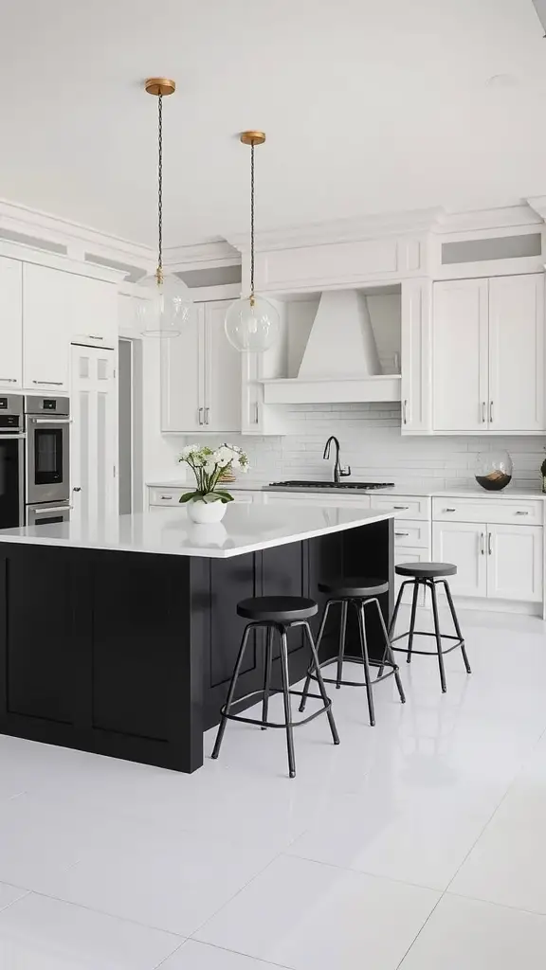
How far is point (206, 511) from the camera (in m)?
4.012
